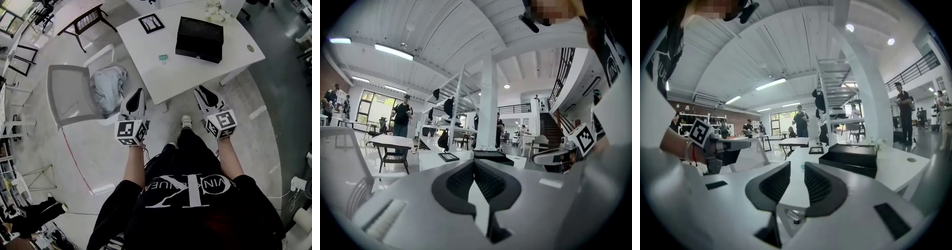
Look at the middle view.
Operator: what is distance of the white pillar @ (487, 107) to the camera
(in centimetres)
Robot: roughly 110.8 cm
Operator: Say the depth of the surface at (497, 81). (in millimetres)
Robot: roughly 1302 mm
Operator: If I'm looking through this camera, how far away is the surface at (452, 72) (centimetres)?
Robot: roughly 224.6 cm
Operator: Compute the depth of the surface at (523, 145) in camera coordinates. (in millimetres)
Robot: roughly 2305 mm
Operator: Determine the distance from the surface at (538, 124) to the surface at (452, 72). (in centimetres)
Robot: roughly 347.4 cm
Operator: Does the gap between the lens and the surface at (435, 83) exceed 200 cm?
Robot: yes
